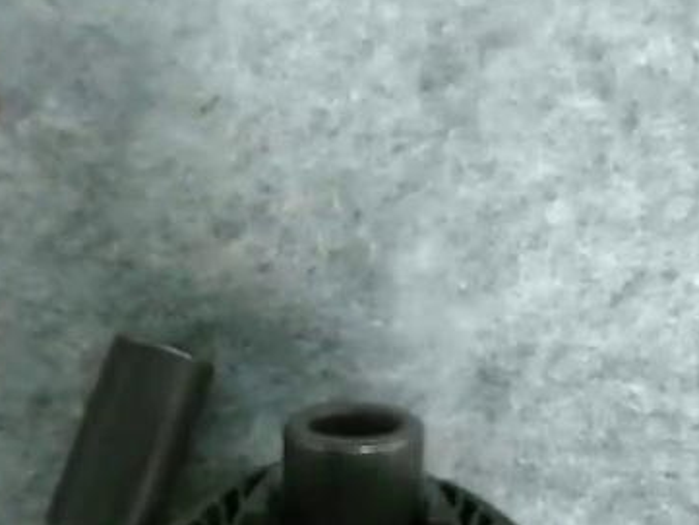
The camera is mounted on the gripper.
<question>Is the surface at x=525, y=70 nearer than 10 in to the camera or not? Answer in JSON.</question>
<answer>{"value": true}</answer>
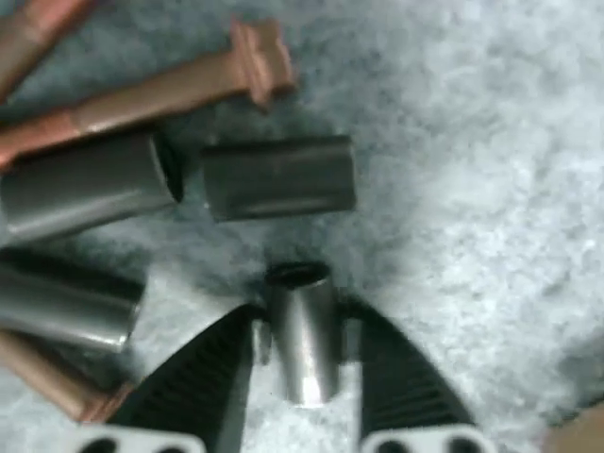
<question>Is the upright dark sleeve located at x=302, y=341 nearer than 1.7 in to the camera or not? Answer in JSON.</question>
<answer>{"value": false}</answer>
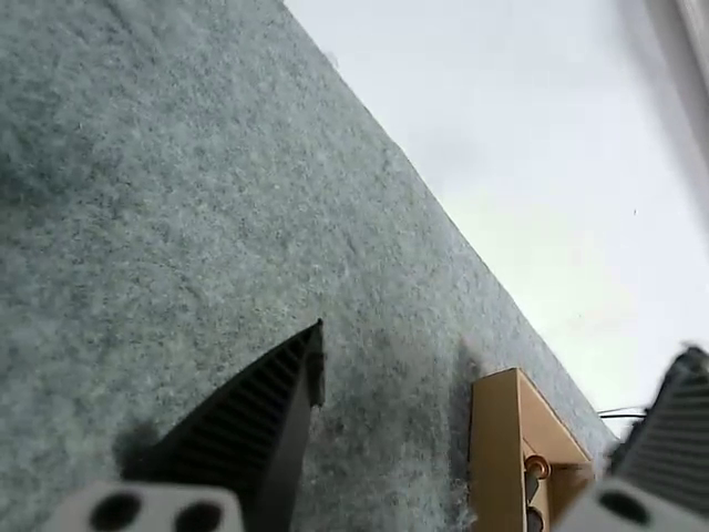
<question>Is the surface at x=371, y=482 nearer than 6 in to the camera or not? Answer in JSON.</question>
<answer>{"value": false}</answer>
